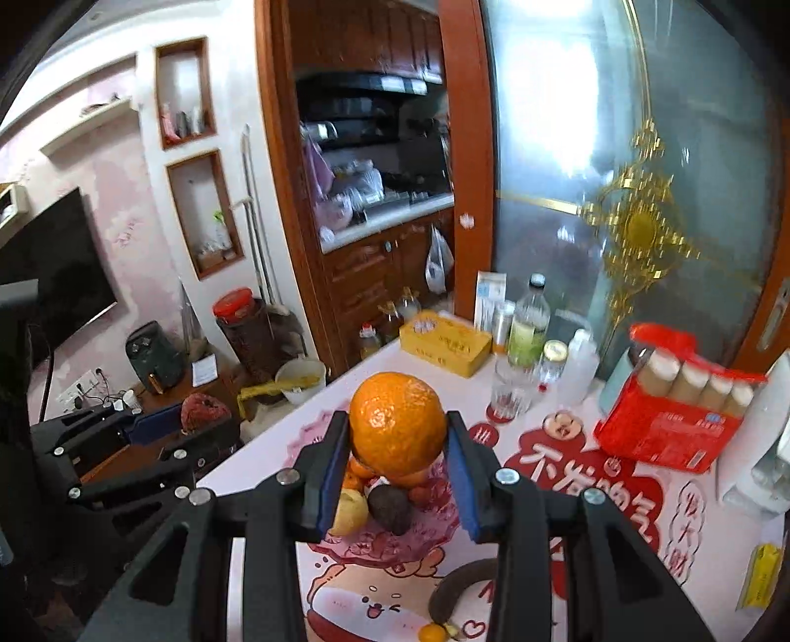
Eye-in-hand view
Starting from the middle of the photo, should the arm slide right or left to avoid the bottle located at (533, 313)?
Left
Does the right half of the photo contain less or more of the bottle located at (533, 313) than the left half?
More
